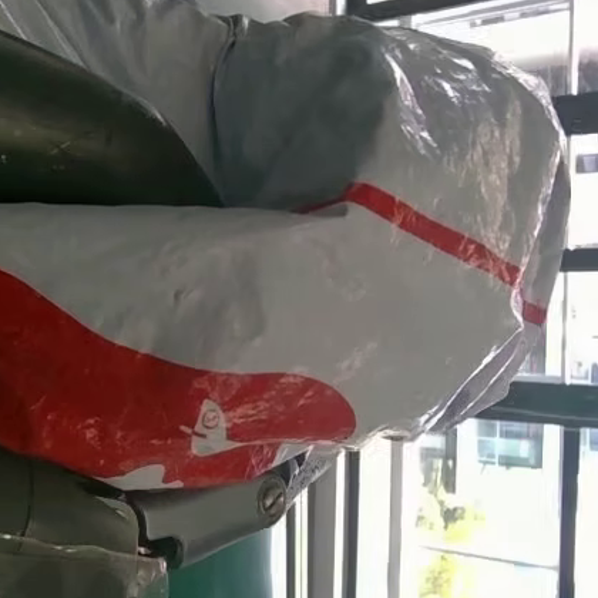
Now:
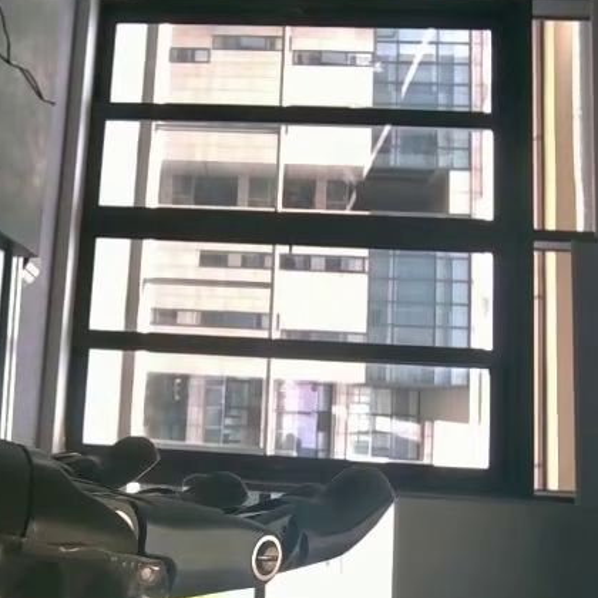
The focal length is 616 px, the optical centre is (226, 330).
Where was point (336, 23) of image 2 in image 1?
out of view
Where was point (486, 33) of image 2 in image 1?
out of view
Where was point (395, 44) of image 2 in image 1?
out of view
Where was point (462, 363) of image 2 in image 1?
out of view
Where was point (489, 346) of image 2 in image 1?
out of view
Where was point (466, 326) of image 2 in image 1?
out of view
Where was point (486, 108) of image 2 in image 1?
out of view
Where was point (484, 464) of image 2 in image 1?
out of view
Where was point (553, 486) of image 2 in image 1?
out of view
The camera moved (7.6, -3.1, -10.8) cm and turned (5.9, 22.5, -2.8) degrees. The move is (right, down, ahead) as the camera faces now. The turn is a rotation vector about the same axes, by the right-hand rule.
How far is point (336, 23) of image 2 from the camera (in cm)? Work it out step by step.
Same point in image 1: out of view, so can't triangulate
Depth ≈ 317.5 cm
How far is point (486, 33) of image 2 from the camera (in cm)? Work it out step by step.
Same point in image 1: out of view, so can't triangulate
Depth ≈ 305.2 cm
